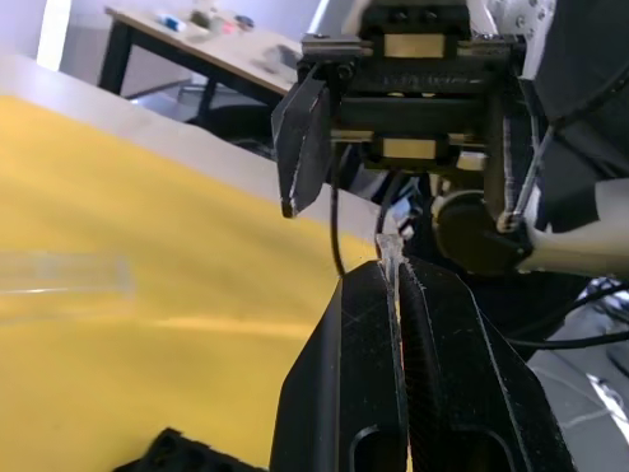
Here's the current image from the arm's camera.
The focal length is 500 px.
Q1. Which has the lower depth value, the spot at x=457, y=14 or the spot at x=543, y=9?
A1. the spot at x=457, y=14

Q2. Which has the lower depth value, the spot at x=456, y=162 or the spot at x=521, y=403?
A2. the spot at x=521, y=403

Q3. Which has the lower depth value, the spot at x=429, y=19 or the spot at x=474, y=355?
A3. the spot at x=474, y=355

